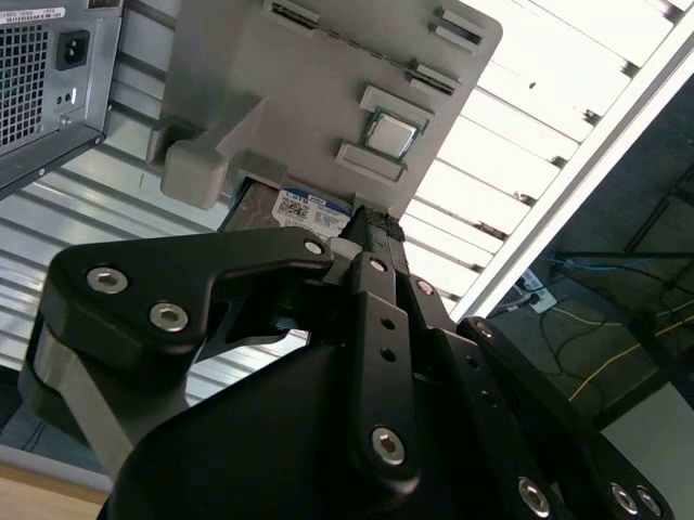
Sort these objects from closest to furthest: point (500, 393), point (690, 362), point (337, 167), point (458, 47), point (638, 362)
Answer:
1. point (500, 393)
2. point (458, 47)
3. point (337, 167)
4. point (690, 362)
5. point (638, 362)

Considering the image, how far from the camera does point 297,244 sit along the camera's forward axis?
0.376 feet

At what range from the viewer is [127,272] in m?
0.078

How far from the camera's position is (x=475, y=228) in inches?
15.53

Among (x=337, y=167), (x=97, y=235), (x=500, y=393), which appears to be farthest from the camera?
(x=97, y=235)

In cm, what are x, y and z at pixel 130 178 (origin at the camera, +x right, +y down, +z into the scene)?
(-19.1, -7.0, 38.1)

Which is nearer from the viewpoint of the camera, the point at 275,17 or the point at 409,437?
the point at 409,437

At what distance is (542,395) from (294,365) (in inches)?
2.51

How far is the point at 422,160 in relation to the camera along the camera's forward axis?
0.353 metres

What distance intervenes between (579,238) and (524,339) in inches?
16.78

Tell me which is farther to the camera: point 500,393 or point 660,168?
point 660,168

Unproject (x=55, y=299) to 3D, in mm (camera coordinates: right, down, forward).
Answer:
(-48, 7, 70)

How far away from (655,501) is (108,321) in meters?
0.109

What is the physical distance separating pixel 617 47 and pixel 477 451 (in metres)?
0.349

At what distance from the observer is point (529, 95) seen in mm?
332

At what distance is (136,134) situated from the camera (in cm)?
35.9

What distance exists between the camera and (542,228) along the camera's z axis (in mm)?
393

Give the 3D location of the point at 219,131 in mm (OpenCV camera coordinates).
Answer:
(-74, -74, 252)

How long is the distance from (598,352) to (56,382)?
70.50 inches

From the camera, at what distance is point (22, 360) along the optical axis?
509mm

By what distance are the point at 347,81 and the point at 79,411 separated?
0.981ft

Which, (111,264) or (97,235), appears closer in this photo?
(111,264)

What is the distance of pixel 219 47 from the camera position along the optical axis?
314mm
